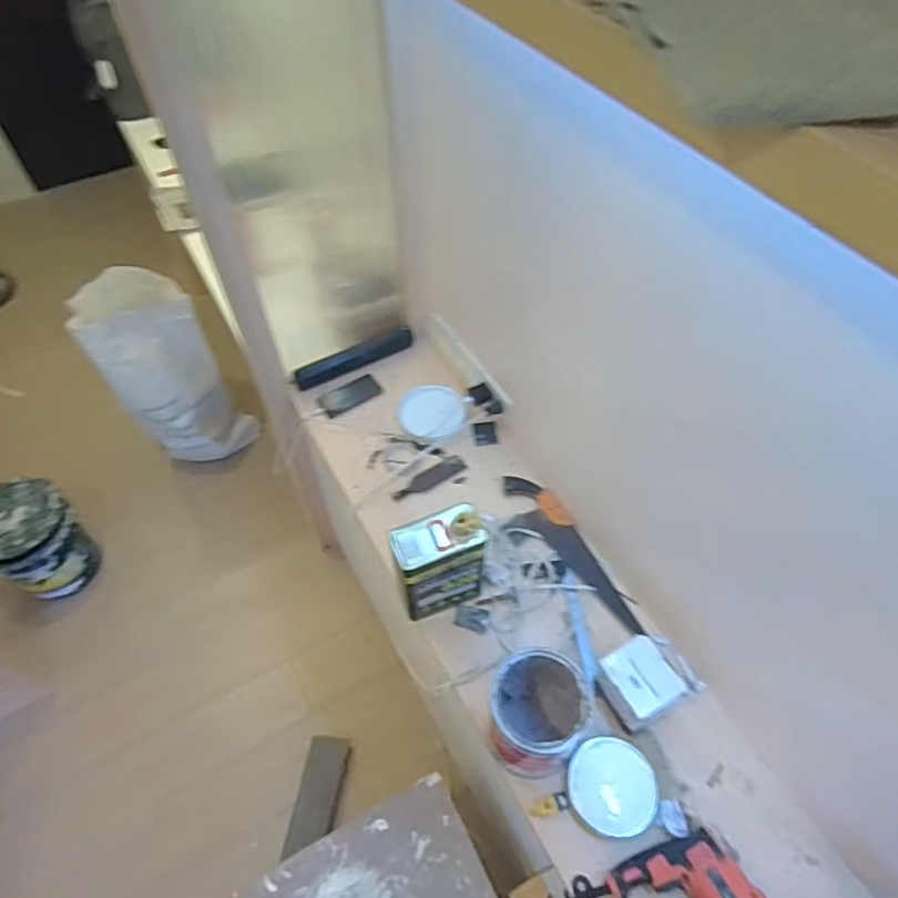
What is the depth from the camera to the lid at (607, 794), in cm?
108.9
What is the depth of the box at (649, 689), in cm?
116.0
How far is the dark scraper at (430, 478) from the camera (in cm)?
151.5
